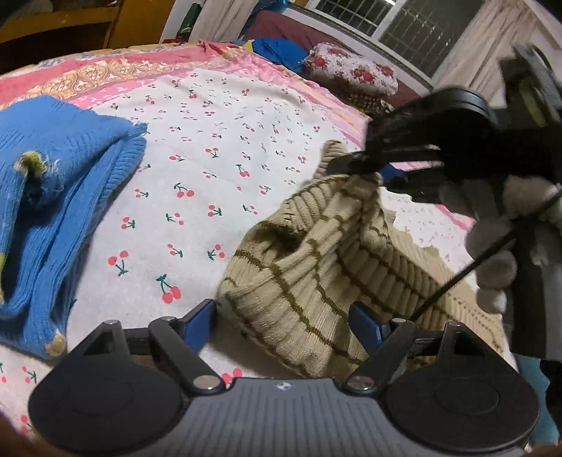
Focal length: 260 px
Tell me how far into the scene the floral pillow at pixel column 351, row 73 sits, measured from the camera. In inches, please. Format: JSON

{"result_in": 50.8}

Tell me how far into the scene the point at column 261, row 187 sits, measured from the camera. In inches, please. Format: JSON

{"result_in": 10.0}

Tell me how far into the scene the point at column 229, row 31 sits, measured from the camera. In inches, please. Format: JSON

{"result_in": 59.2}

Tell me how far into the scene the point at column 95, row 346 sits, measured from the camera. In inches, please. Format: JSON

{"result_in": 2.8}

Tell me how far into the scene the folded blue sweater at pixel column 63, row 210 sits, measured from the camera. In inches, please. Format: JSON

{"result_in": 4.3}

Tell me how far into the scene the cherry-print sheet at pixel column 210, row 140 sits, measured from the camera. In inches, please. Format: JSON

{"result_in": 9.9}

